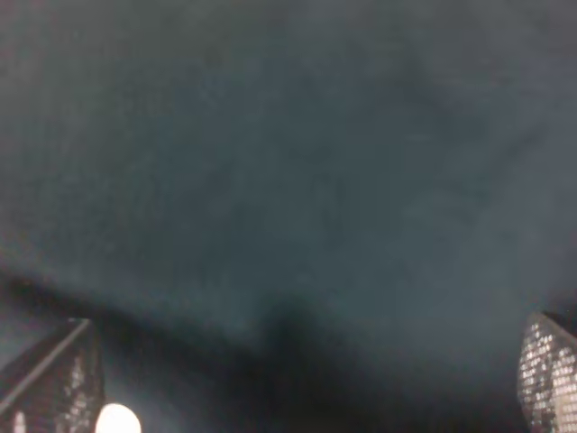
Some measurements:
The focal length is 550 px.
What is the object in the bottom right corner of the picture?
A textured gripper fingertip

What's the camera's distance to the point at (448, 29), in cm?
18.2 centimetres.

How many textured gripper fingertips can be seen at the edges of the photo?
There are two textured gripper fingertips in view.

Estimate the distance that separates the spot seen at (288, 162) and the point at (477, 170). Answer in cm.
My estimate is 6.1 centimetres.

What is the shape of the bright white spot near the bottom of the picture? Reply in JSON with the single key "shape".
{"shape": "round"}

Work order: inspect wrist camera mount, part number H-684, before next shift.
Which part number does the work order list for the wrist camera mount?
H-684

